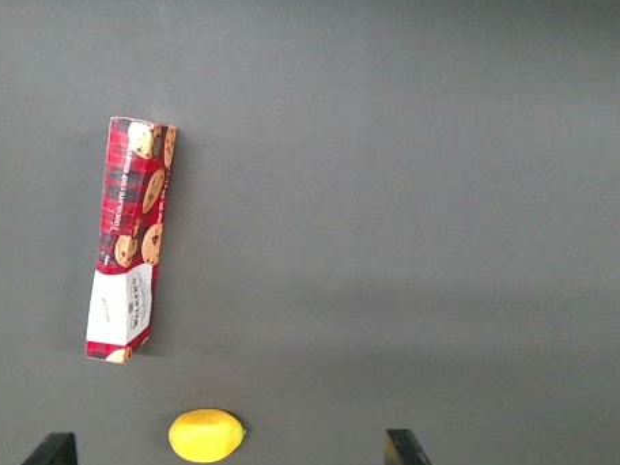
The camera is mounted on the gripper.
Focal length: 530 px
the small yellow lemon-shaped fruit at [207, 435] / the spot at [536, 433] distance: 38.7 centimetres
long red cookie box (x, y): [128, 241]
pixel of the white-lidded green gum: can't see any white-lidded green gum
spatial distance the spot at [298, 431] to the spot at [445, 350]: 19.3 centimetres
